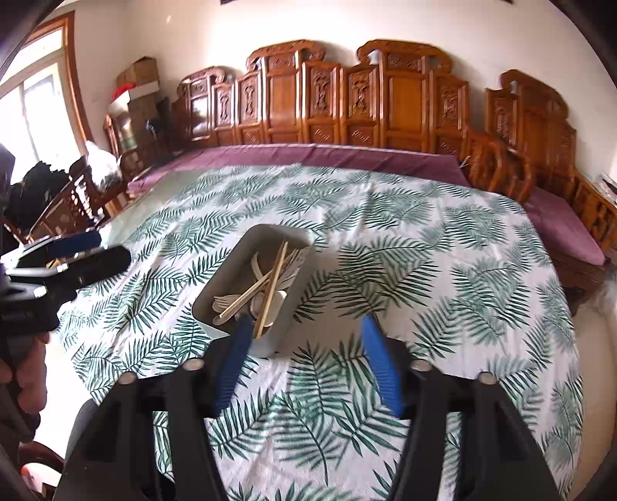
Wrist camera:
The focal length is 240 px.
how much farther is the surface at x=118, y=169 compared to the surface at x=423, y=108
[A] 9 centimeters [B] 33 centimeters [C] 17 centimeters [D] 62 centimeters

B

Could you estimate how far the surface at x=379, y=235 is from the camera?
[A] 22 centimeters [B] 11 centimeters [C] 44 centimeters

C

The surface at x=423, y=118 is how far from the camera?
[A] 44 centimeters [B] 96 centimeters [C] 212 centimeters [D] 465 centimeters

B

I want to know how far the surface at x=266, y=80 is from the camera.
[A] 204 centimeters [B] 114 centimeters

B

Between the surface at x=430, y=191 and the surface at x=118, y=169, how far is it?
[A] 194 centimeters [B] 45 centimeters [C] 119 centimeters [D] 73 centimeters

A

Depth check: is the surface at x=457, y=239 in front of the surface at x=430, y=191 from the camera's point of view?
[A] No [B] Yes

B

